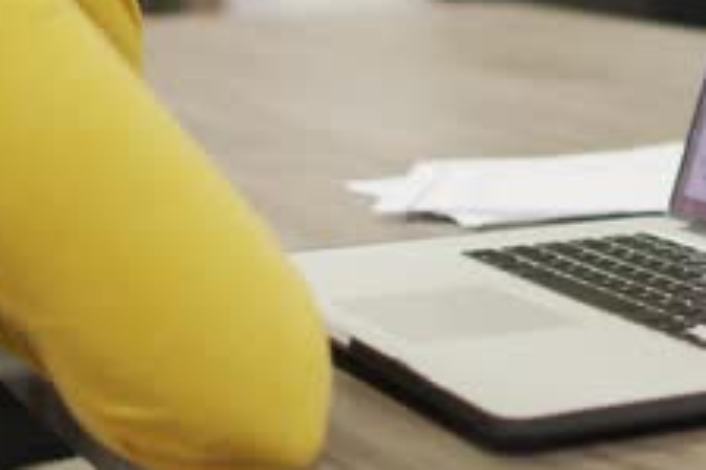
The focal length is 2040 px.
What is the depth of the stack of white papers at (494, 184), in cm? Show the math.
Edge pixels: (346, 187), (681, 163)
Physical size: about 18.7 cm
Size in pixels = sqrt((681 - 346)^2 + (187 - 163)^2) = 336 px
Depth = focal length * physical size / size in pixels = 2040 * 18.7 / 336 = 113.5 cm
